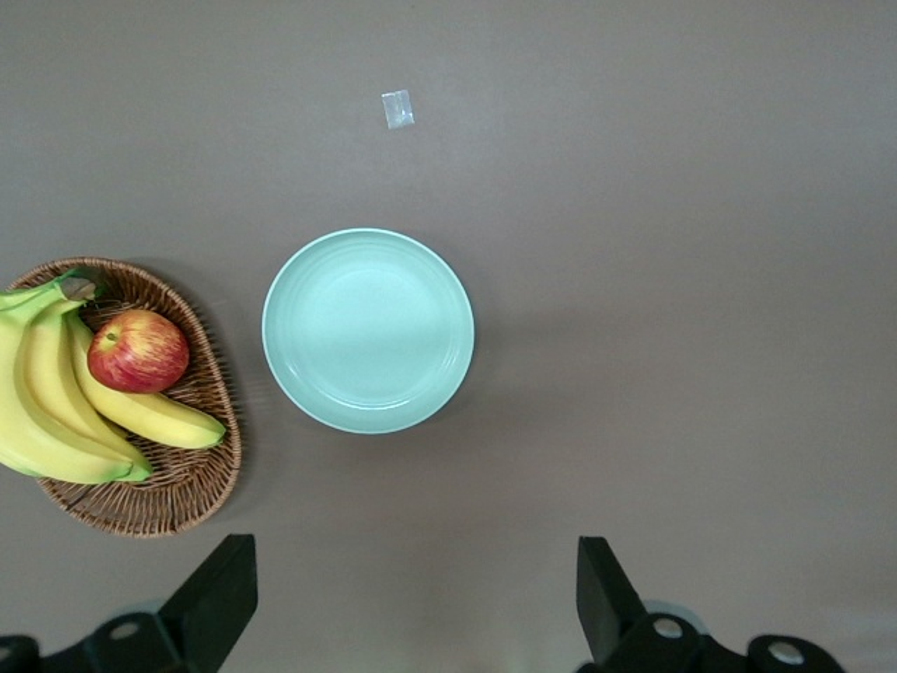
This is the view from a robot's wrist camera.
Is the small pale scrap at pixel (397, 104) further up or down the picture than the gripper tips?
up

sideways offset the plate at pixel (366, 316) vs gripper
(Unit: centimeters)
7.4 centimetres to the left

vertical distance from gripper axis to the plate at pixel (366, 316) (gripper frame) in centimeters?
5.6 centimetres up

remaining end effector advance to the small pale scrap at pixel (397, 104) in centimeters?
approx. 34.8 centimetres

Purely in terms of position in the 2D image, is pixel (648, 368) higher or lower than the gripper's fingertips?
higher

